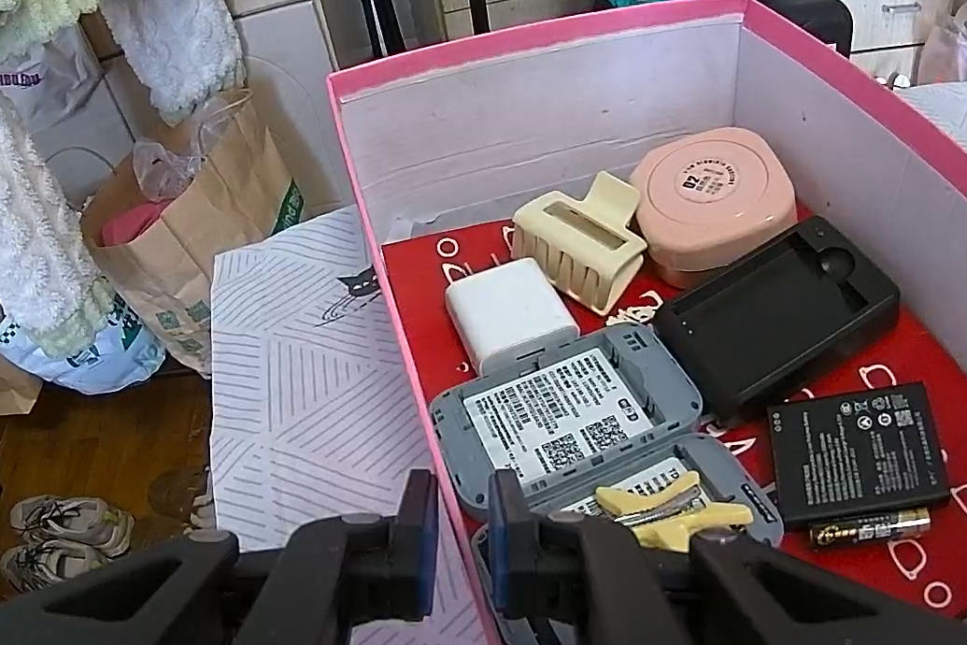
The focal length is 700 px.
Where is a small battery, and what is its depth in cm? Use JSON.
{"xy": [870, 527], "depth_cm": 19.3}
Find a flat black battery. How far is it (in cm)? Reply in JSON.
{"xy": [860, 452], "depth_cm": 21.1}
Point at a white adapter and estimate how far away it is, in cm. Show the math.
Position in the image: (510, 312)
Edges: (459, 335), (555, 291)
Apparent span = √((555 − 459)² + (335 − 291)²) = 106 px
Real span ≈ 4.3 cm
Depth = focal length × real span ÷ apparent span = 700 × 4.3 ÷ 106 = 28.4 cm
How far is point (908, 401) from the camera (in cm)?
21.4
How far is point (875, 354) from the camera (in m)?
0.240
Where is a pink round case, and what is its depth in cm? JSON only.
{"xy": [716, 195], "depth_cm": 28.8}
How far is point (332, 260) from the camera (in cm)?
34.9
